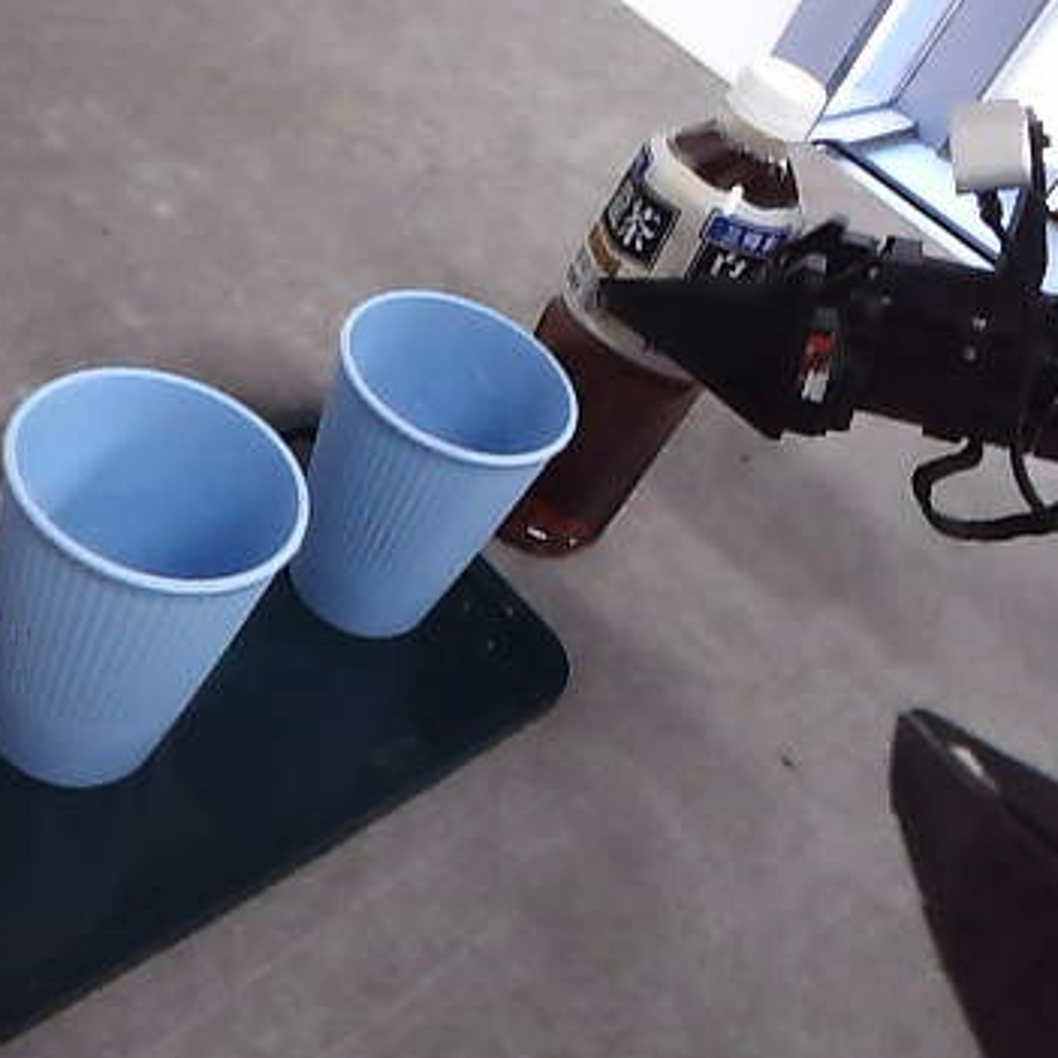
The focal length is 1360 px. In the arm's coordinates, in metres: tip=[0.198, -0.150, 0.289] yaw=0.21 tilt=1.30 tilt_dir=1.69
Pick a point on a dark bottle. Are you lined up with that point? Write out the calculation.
Dark bottle: at (625, 384)
Where the gripper would land, going straight down: below the image
Gap right in the image ≈ 0.142 m
Gap up in the image ≈ 0.339 m
Image right, in the arm's axes = (cos(yaw), sin(yaw)) = (cos(0.21), sin(0.21)) = (0.978, 0.208)
Image up, in the arm's axes = (-sin(yaw), cos(yaw)) = (-0.208, 0.978)
Move = gap right × image right + gap up × image up = 0.142 × (0.978, 0.208) + 0.339 × (-0.208, 0.978) = (0.068, 0.361) m
New position = tip + move = (0.198, -0.150) + (0.068, 0.361) = (0.266, 0.211) m
Distance to move = √(0.068² + 0.361²) = 0.367 m
Lined up (within 0.02 m)? 0.367 ≥ 0.02, so no
